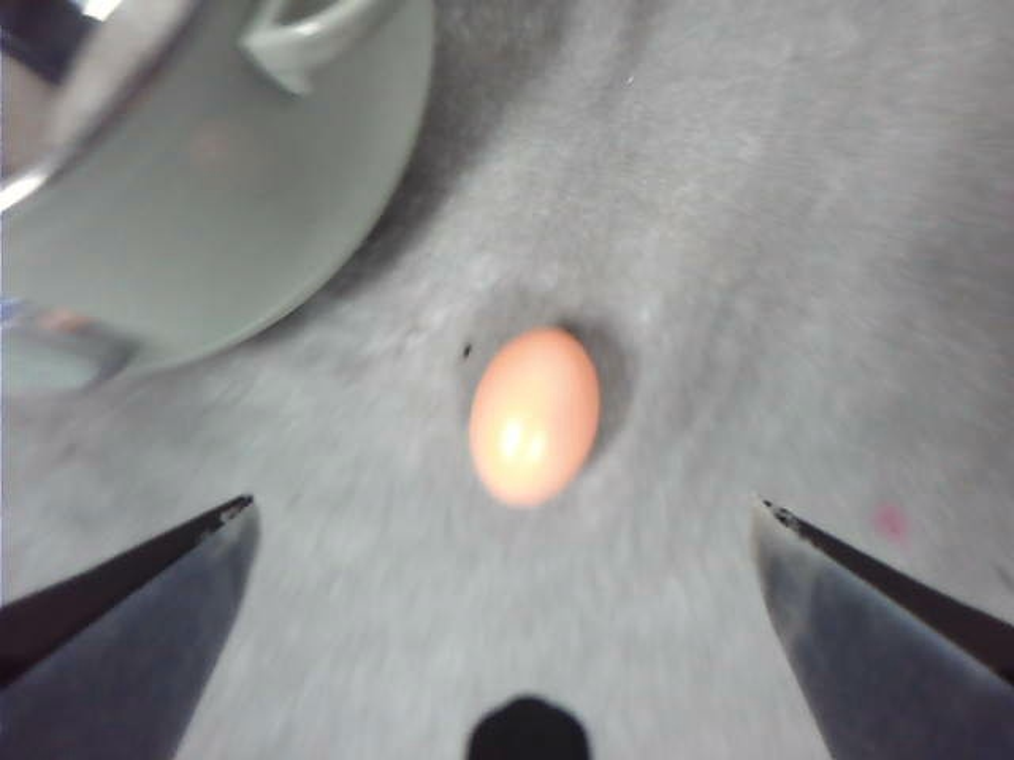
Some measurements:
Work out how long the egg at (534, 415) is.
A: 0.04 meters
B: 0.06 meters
B
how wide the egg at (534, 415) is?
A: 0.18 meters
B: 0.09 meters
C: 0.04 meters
C
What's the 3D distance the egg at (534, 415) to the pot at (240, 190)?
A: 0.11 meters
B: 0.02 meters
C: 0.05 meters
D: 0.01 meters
A
